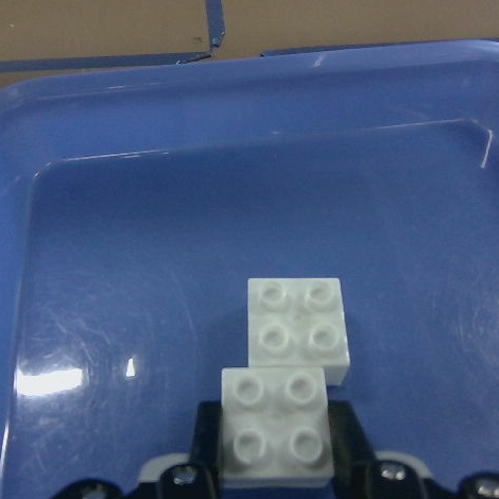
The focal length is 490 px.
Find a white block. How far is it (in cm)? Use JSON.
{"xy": [295, 313], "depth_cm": 16.5}
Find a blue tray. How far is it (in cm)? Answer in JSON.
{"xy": [109, 206], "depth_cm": 21.5}
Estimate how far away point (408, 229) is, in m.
0.208
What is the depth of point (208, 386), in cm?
17.1
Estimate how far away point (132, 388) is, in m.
0.171
